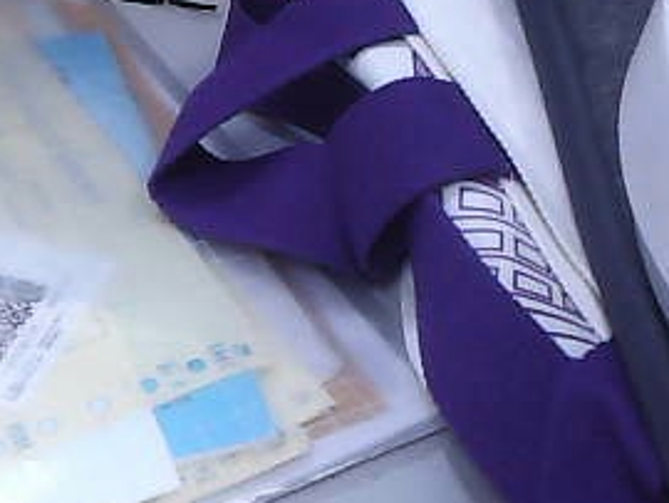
> Estimate the true distance between the purple strap at 454,253 and pixel 30,30. Report lengths in m.
0.21 m
> distance from pixel 566,424 to pixel 281,281 in m?
0.09 m
> So how far away from us is the purple strap at 454,253 in this picture in m?
0.27 m
> How much distance separates the camera from pixel 30,30 in m?
0.41 m
